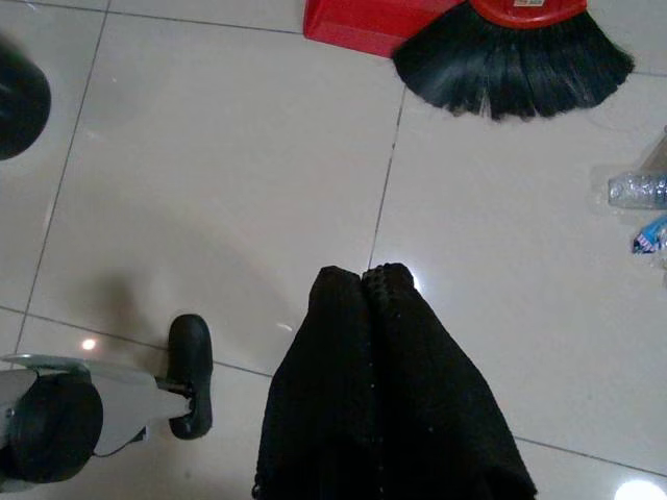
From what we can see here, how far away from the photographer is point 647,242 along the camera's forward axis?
0.58 metres

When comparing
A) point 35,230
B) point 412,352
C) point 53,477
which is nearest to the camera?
point 412,352

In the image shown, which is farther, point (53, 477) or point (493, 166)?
point (493, 166)

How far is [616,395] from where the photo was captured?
574 mm

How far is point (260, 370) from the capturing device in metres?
0.61

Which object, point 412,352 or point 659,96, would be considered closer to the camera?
point 412,352

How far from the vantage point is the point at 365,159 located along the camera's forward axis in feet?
2.10

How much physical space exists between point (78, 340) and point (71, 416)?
360 millimetres

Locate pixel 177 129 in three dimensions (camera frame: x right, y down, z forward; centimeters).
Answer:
(-25.5, -18.8, 68.3)

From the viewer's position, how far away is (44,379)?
342mm

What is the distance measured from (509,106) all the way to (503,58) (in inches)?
2.62

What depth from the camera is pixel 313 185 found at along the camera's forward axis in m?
0.64

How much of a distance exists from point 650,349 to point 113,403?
2.206 ft

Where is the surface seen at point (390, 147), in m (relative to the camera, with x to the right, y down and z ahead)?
(0.086, -0.148, 0.637)

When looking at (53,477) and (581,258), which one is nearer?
(53,477)

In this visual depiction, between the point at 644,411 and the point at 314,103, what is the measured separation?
64.7 centimetres

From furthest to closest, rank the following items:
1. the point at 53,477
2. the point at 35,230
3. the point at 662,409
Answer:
1. the point at 35,230
2. the point at 662,409
3. the point at 53,477

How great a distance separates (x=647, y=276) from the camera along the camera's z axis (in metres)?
0.58

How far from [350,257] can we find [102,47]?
56.7 cm

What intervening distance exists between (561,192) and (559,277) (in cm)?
12.3

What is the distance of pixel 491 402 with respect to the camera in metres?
0.06

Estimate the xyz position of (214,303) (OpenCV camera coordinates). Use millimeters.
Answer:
(-182, 90, 635)

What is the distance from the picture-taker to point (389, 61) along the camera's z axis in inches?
25.26
